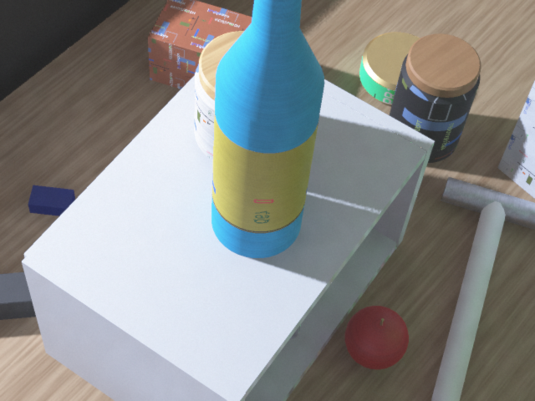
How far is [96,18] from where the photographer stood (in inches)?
50.47

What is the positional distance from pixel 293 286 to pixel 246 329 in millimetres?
55

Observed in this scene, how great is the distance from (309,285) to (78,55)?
480 mm

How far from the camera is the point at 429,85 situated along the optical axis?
3.468 ft

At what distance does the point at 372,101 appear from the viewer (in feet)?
3.949

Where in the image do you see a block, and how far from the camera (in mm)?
[50, 200], 1089 mm

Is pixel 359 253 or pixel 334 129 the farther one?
pixel 359 253

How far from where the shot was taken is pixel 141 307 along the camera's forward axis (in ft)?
2.805

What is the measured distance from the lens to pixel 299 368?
1010 mm

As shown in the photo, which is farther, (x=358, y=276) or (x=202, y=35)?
(x=202, y=35)

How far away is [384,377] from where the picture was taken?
102.5cm

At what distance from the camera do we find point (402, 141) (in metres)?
0.959

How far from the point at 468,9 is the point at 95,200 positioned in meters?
0.588

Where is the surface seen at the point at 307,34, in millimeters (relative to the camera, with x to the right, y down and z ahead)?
(46, -193, 1251)

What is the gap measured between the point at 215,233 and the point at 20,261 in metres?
0.268

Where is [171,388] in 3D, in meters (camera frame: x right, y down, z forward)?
(-0.078, 0.153, 0.874)

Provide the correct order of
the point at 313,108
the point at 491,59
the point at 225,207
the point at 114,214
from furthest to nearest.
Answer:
the point at 491,59 → the point at 114,214 → the point at 225,207 → the point at 313,108

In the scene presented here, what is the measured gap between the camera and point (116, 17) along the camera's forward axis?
1.248 meters
